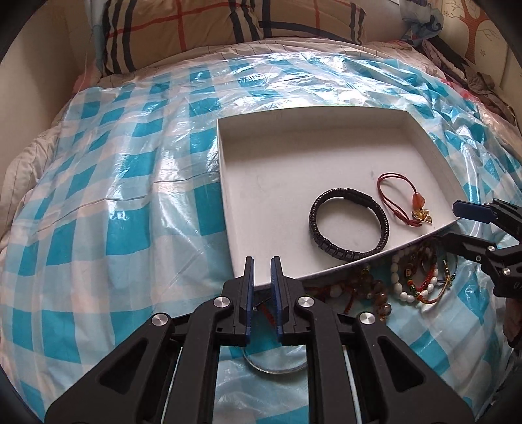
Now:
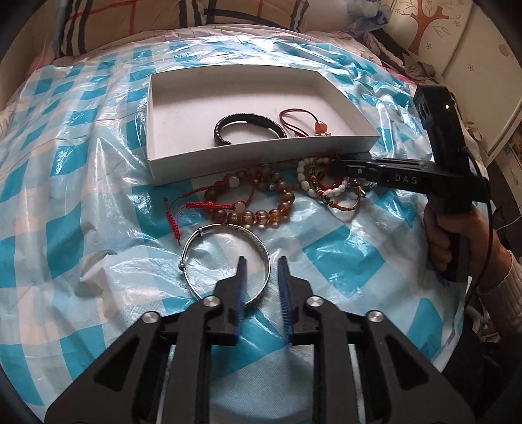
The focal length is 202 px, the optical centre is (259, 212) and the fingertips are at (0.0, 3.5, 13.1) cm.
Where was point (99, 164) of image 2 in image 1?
[167, 258]
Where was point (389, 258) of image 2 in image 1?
[454, 362]
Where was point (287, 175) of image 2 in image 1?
[380, 275]
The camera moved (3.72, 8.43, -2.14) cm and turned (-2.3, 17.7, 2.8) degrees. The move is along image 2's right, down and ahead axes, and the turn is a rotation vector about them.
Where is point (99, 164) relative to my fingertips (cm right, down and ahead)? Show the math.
Same point in image 1: (167, 258)
Lens distortion: too large to triangulate
Depth by eye ≈ 14.9 cm
Right of the camera ≈ -16.0 cm
Down from the camera ≈ -4.8 cm
From the fingertips = (right, down, depth) - fingertips = (-16.0, -4.8, 14.9) - (0.0, 3.5, 13.1) = (-16.0, -8.3, 1.8) cm
Is that point where the fingertips would close? no
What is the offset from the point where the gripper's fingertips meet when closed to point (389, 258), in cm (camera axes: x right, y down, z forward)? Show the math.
Same point in image 1: (454, 362)
Lens distortion: too large to triangulate
Depth by eye ≈ 15.0 cm
Right of the camera ≈ 11.6 cm
Down from the camera ≈ 4.2 cm
From the fingertips = (right, down, depth) - fingertips = (11.6, 4.2, 15.0) - (0.0, 3.5, 13.1) = (11.6, 0.7, 1.9) cm
Is that point where the fingertips would close? no
